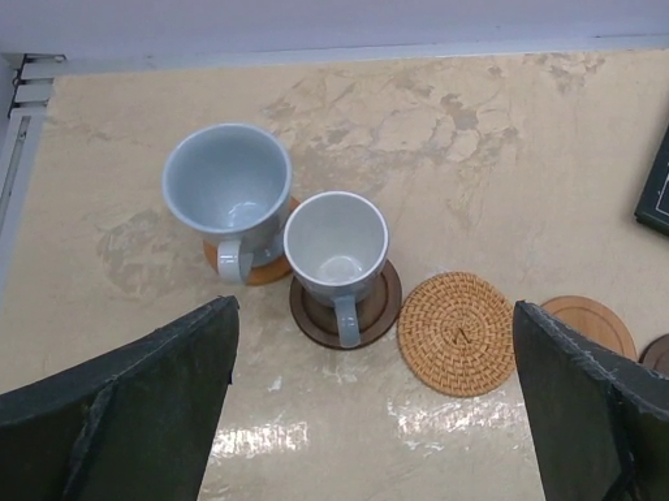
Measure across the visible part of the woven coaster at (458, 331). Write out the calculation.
Real size ≈ 9.8 cm
Opposite edges: (452, 272), (458, 395)
Apparent size = √((458 - 452)² + (395 - 272)²) = 123 px
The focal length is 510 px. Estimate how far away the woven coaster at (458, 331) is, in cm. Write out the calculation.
Distance = focal length × real size / apparent size = 510 × 9.8 / 123 = 40.6 cm
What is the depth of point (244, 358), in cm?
38.7
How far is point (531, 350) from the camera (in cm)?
12.6
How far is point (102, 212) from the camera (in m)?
0.43
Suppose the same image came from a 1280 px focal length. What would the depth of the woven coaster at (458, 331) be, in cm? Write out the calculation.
Distance = focal length × real size / apparent size = 1280 × 9.8 / 123 = 102.0 cm
